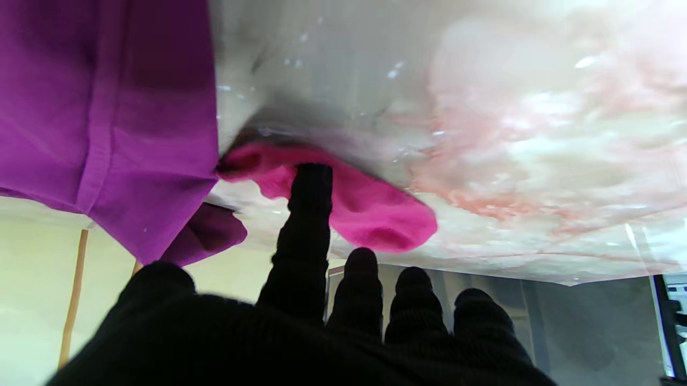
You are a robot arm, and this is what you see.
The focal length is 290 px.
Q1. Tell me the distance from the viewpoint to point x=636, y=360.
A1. Roughly 445 millimetres from the viewpoint.

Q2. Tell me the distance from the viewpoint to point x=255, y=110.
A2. Roughly 116 millimetres from the viewpoint.

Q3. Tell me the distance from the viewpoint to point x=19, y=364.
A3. Roughly 404 millimetres from the viewpoint.

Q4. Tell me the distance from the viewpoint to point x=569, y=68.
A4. Roughly 86 millimetres from the viewpoint.

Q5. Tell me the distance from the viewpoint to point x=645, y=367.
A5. Roughly 442 millimetres from the viewpoint.

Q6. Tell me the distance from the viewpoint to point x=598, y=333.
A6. Roughly 460 millimetres from the viewpoint.

